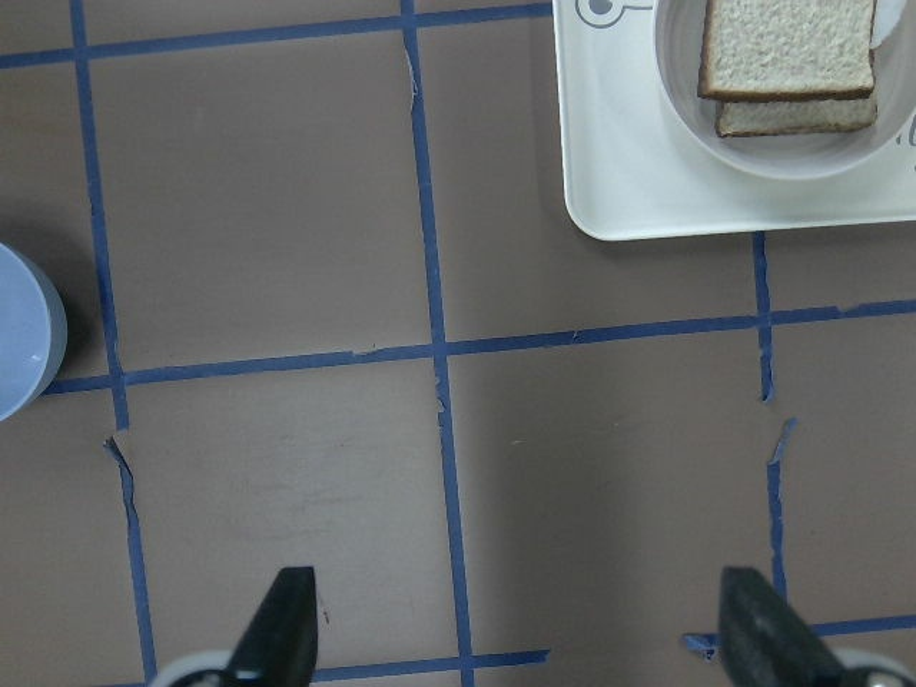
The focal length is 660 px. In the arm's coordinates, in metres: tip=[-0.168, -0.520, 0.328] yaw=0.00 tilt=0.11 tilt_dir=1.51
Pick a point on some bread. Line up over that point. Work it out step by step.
Bread: pixel (767, 49)
Where the gripper would land: (480, 421)
Offset right in the image ~ 0.197 m
Offset up in the image ~ 0.249 m
Image right, in the arm's axes = (cos(yaw), sin(yaw)) = (cos(0.00), sin(0.00)) = (1.000, 0.000)
Image up, in the arm's axes = (-sin(yaw), cos(yaw)) = (0.000, 1.000)
Move = offset right * image right + offset up * image up = 0.197 * (1.000, 0.000) + 0.249 * (0.000, 1.000) = (0.197, 0.249) m
Goal = tip + move = (-0.168, -0.520) + (0.197, 0.249) = (0.029, -0.271) m
Length of the move = sqrt(0.197**2 + 0.249**2) = 0.318 m
Lined up to begin with (within 0.02 m)? 0.318 >= 0.02, so no
